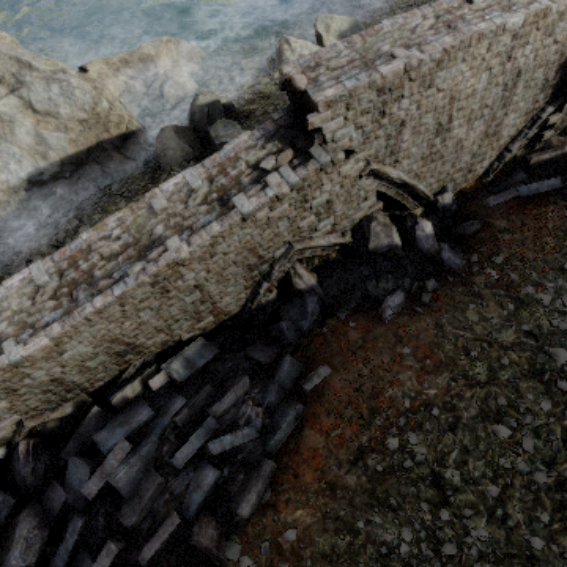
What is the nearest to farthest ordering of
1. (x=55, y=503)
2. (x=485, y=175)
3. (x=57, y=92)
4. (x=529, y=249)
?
(x=55, y=503), (x=529, y=249), (x=485, y=175), (x=57, y=92)

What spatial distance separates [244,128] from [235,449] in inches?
282

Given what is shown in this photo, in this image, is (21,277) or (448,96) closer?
(21,277)

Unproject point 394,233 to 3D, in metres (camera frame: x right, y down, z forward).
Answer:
(1.61, -0.72, 7.24)

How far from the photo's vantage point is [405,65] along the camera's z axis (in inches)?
218

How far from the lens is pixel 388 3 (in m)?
13.8

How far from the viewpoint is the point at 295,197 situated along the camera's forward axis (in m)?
6.01

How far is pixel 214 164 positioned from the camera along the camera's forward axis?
19.5 feet

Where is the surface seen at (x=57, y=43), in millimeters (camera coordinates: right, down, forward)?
(-7235, -7723, 16261)

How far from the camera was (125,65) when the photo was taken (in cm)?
1261

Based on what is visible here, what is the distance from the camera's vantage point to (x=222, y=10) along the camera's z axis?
54.4ft

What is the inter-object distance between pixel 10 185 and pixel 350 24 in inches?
340

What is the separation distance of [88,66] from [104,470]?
1001 centimetres

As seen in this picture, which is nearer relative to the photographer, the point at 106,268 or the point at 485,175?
the point at 106,268

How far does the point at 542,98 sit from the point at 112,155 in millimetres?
8355

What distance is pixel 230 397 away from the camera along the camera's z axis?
648cm

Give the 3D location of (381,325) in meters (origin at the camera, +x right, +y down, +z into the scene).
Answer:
(1.41, 0.59, 7.15)

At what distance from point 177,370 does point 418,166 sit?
14.3ft

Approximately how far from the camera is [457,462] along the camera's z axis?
19.9 feet

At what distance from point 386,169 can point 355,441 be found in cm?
351

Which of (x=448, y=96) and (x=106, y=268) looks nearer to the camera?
(x=106, y=268)

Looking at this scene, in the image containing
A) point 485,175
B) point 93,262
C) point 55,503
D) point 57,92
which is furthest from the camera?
point 57,92

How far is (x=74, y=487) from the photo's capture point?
610cm
